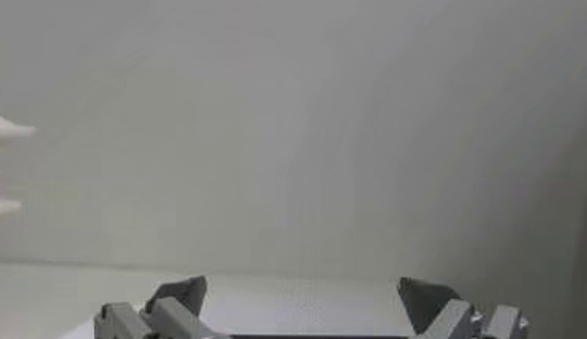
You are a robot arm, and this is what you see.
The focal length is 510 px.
If I'm looking through this camera, how far away is the surface at (383, 3)? Use centimetres. Just the number.
72.6

distance camera the surface at (82, 3)
Use centimetres. Just the number.
66.5

Give me the range from the camera to the surface at (351, 178). Use centimetres. Just the number.
74.7

For this image, is the camera closer to the surface at (25, 338) or not, when compared with the surface at (424, 10)? Yes or no?
Yes

Please give distance of the surface at (25, 338) from the surface at (383, 3). Use centimetres. Just the number.
60.5

What's the distance from my viewpoint to the surface at (491, 200)? Use centimetres. Just the number.
79.1

If I drew a straight line from the surface at (82, 3) to the surface at (351, 178), how long would it be? Use centimetres. Just the number.
44.2

